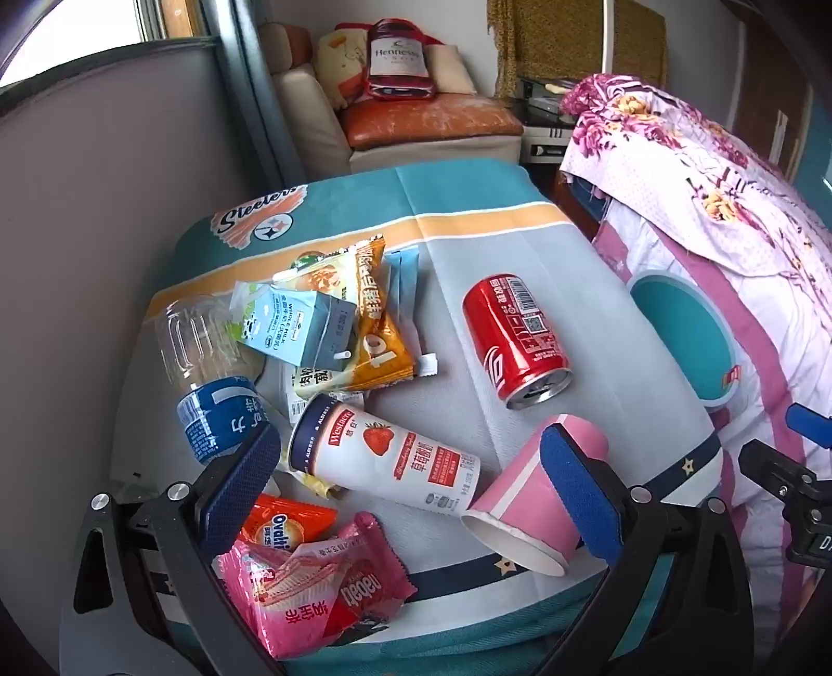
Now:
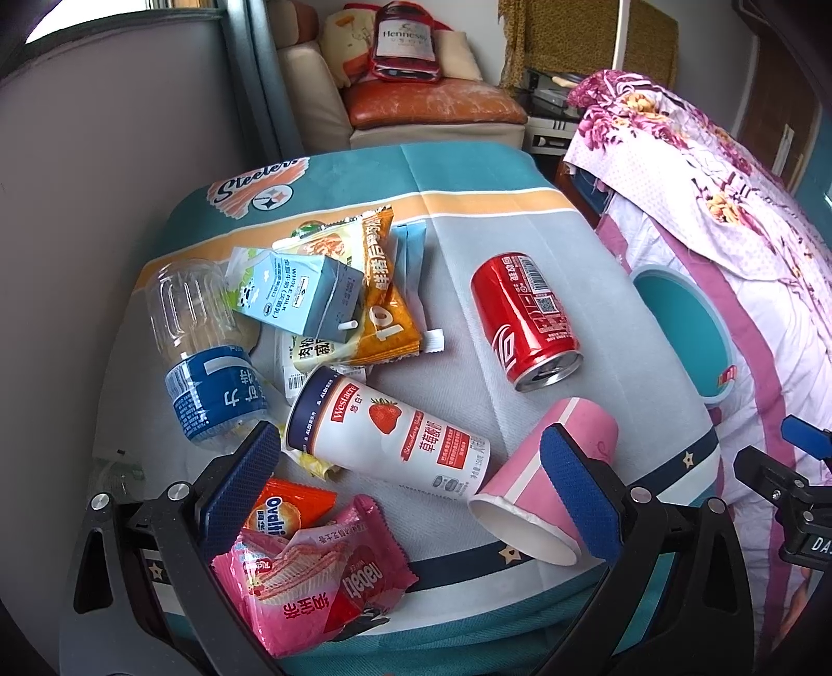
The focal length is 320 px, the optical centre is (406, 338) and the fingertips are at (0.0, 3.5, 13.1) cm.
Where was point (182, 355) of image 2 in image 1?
[192, 386]
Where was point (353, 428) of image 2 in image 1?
[349, 451]
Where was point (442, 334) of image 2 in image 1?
[435, 358]
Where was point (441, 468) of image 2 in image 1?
[432, 486]
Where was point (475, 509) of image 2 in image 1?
[468, 523]
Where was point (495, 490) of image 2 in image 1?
[483, 506]
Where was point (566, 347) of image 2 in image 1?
[553, 365]
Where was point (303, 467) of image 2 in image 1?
[308, 486]
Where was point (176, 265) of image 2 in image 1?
[182, 303]
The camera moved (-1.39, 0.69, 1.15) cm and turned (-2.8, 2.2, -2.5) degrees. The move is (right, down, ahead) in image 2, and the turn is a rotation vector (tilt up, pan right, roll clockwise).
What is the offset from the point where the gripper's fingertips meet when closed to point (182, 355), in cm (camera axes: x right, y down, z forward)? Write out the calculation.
Same point in image 1: (192, 386)
Lens distortion: too large to triangulate
Depth by eye ≈ 17.2 cm
Right of the camera ≈ -14.7 cm
Down from the camera ≈ 1.1 cm
Offset = (right, down, depth) - fingertips = (-14.7, 1.1, 17.2) - (0.0, 3.5, 13.1) = (-14.7, -2.4, 4.1) cm
Would the fingertips close on that exact spot? no
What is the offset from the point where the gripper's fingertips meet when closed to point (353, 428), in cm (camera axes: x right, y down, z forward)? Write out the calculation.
Same point in image 1: (349, 451)
Lens distortion: too large to triangulate
Depth by eye ≈ 15.9 cm
Right of the camera ≈ -2.7 cm
Down from the camera ≈ 4.7 cm
Offset = (right, down, depth) - fingertips = (-2.7, 4.7, 15.9) - (0.0, 3.5, 13.1) = (-2.7, 1.2, 2.8) cm
Would the fingertips close on that exact spot? no
